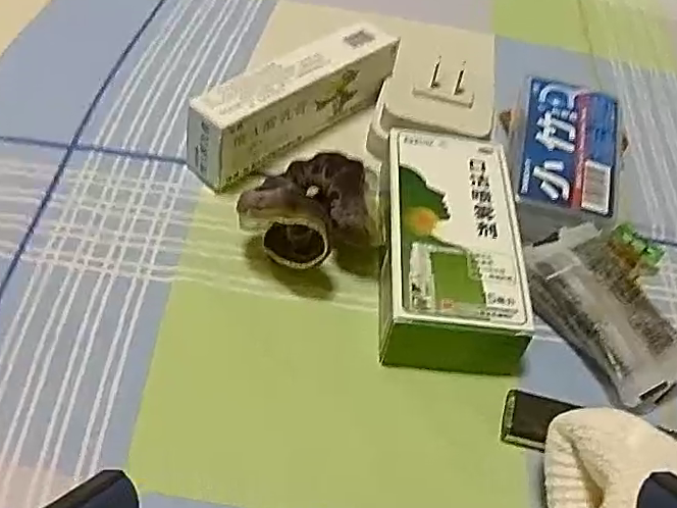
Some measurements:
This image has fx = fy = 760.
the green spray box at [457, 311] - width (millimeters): 56
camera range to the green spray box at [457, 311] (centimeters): 29
